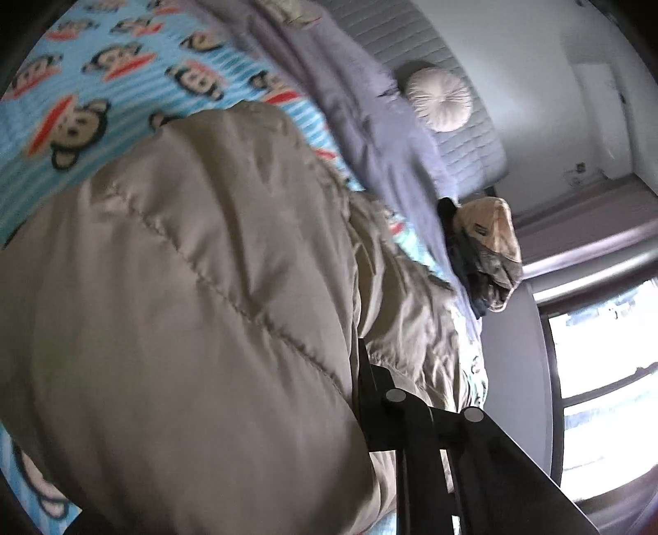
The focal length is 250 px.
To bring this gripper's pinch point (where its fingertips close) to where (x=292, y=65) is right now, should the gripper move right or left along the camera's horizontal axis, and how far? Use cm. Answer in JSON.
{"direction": "left", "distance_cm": 7.4}

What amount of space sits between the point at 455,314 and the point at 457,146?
3.908ft

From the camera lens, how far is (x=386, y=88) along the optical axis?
0.928 metres

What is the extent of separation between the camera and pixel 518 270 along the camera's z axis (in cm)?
70.3

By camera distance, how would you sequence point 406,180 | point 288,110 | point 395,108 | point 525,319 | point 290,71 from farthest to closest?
point 525,319, point 395,108, point 406,180, point 290,71, point 288,110

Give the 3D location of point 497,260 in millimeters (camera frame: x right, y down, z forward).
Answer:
(535, -67, 692)

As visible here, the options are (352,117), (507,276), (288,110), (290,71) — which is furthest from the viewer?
(507,276)

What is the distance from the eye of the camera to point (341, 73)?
513mm

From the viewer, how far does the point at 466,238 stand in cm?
74.8

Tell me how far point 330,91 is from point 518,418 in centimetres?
143.7

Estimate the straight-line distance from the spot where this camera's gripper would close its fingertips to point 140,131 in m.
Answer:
0.221

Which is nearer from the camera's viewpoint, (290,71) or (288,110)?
(288,110)

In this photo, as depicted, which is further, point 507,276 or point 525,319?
point 525,319

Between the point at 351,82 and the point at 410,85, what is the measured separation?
2.491 ft

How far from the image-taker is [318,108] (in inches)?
15.08

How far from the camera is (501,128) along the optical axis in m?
1.153

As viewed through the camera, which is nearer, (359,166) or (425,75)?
(359,166)

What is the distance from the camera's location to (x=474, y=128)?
1144 mm

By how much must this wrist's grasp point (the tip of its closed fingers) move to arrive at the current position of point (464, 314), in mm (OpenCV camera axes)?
(411, 68, 575)

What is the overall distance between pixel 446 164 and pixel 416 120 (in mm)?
394

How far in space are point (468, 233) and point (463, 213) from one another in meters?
0.072

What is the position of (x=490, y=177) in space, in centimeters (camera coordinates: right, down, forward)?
(109.3, -70.9, 138.8)

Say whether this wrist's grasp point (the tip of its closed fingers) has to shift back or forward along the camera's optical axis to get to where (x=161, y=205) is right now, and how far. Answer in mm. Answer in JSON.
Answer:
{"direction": "back", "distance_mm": 65}

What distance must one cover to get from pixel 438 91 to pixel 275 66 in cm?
112.0

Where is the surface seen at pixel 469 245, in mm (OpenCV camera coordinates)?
(455, -119, 742)

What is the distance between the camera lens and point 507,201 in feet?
5.120

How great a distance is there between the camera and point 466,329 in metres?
0.687
